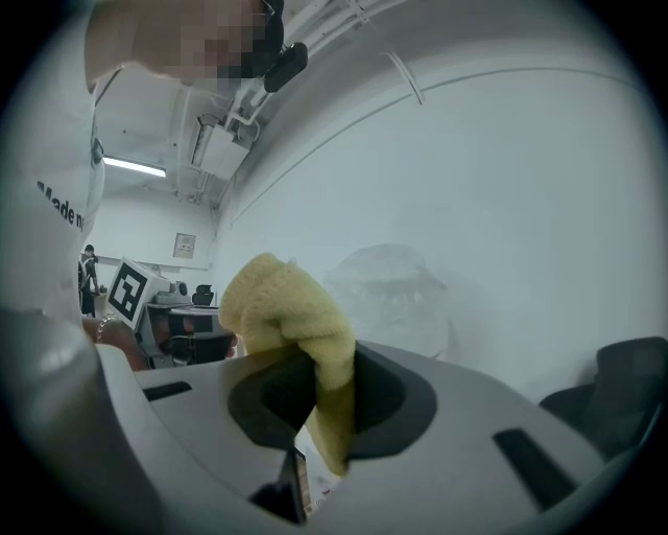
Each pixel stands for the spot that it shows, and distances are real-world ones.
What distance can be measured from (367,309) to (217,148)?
2.30 m

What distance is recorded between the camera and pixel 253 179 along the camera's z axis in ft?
5.24

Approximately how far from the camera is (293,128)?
1.12m

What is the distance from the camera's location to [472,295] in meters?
0.33

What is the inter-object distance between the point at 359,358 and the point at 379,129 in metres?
0.84

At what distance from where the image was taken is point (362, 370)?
81 mm

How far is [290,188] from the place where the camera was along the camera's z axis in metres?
0.97

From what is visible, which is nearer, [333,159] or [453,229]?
[453,229]

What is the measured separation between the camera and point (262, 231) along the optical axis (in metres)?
1.18

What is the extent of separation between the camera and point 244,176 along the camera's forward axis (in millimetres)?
1906

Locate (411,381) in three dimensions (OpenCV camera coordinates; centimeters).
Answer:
(3.2, 5.0, 5.5)

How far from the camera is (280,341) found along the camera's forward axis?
0.09 metres

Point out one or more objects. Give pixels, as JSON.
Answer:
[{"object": "strip light", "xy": [135, 166]}]

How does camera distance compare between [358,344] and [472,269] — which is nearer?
[358,344]

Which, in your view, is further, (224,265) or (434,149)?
(224,265)

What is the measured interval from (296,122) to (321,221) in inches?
45.42

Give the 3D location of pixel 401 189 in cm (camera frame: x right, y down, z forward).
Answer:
(21.8, -25.6, 48.8)

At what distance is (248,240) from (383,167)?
52.40 inches
